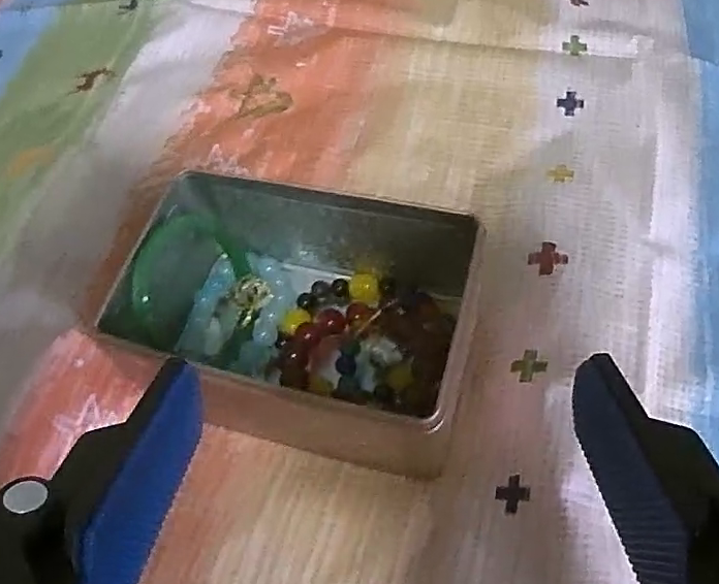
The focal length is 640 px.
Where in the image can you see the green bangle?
(174, 262)

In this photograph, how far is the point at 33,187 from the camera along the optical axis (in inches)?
14.36

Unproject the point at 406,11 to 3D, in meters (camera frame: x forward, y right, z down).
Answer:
(0.415, 0.032, -0.196)

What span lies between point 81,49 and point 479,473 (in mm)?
416

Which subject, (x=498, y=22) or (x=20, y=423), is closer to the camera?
(x=20, y=423)

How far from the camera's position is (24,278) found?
32.7 centimetres

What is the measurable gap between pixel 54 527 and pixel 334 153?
0.309 metres

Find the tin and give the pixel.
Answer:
(461,303)

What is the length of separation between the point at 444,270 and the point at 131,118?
0.780ft

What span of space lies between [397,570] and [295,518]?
0.047 m

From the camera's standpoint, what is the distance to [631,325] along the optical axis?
276mm

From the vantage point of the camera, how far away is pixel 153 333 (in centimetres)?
27.9

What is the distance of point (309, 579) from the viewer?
240 millimetres

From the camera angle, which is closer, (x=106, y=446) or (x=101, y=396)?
(x=106, y=446)

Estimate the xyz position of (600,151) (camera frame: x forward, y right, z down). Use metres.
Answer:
(0.335, 0.136, -0.078)

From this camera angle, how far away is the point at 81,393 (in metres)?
0.288

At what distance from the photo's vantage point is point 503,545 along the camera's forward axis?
0.780ft

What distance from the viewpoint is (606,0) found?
400mm

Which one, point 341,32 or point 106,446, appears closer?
point 106,446
